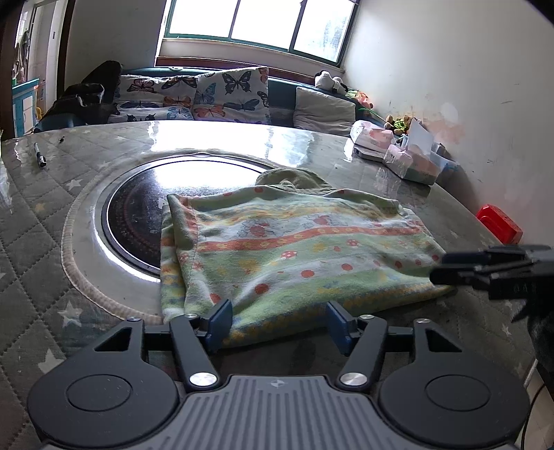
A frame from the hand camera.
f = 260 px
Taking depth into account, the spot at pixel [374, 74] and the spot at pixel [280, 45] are 42.3 inches apart.
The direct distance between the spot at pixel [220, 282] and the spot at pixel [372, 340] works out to 4.7 inches.
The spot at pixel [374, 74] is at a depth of 84.8 inches.
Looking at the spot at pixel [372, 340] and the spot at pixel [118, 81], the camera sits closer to the spot at pixel [372, 340].
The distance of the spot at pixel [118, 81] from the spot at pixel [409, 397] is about 79.2 inches.
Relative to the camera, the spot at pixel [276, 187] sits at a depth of 11.4 inches.
